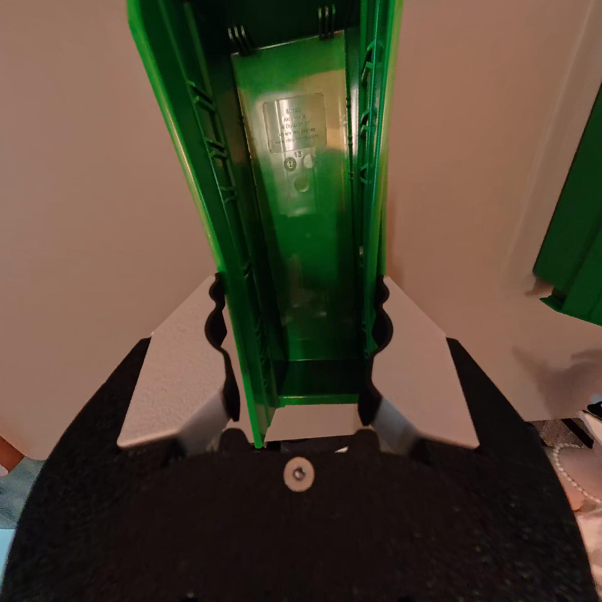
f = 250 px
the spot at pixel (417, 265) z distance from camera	27.5 centimetres
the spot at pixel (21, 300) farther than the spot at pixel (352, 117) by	15.3 centimetres
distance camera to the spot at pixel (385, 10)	9.8 centimetres
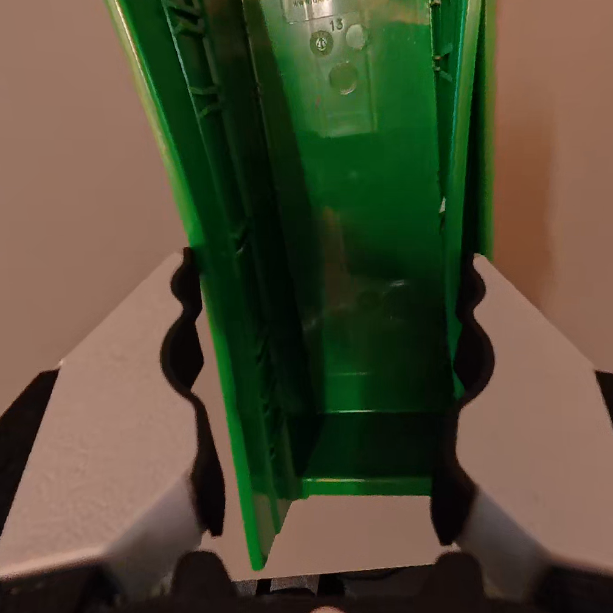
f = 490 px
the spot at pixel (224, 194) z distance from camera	16.1 centimetres
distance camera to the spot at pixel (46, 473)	7.3 centimetres
